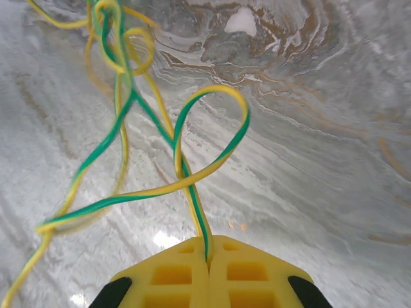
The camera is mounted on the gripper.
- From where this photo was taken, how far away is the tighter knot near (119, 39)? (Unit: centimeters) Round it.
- 19cm
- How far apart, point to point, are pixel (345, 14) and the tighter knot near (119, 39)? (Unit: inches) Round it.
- 6in
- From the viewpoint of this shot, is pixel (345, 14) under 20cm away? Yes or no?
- yes
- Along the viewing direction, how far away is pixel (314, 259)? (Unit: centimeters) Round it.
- 13cm
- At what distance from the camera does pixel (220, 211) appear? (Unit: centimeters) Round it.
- 16cm
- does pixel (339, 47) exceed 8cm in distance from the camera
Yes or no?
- yes
